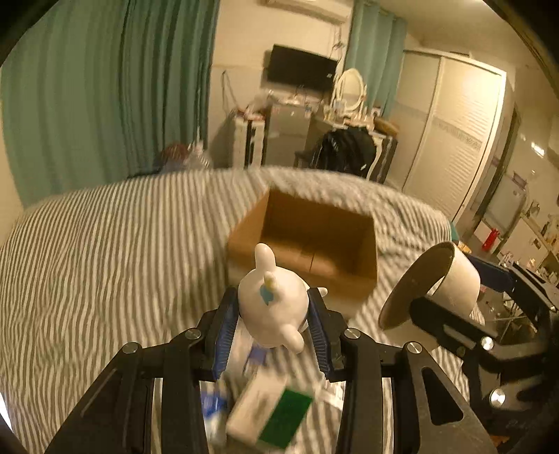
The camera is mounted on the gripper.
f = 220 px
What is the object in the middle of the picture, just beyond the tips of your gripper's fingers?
It's an open, empty-looking brown cardboard box.
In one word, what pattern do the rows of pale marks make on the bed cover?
Striped
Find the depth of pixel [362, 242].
0.43 m.
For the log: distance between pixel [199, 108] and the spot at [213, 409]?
2.35 m.
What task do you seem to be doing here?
Putting items into a box
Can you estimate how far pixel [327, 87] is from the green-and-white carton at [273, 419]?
2.61 m.
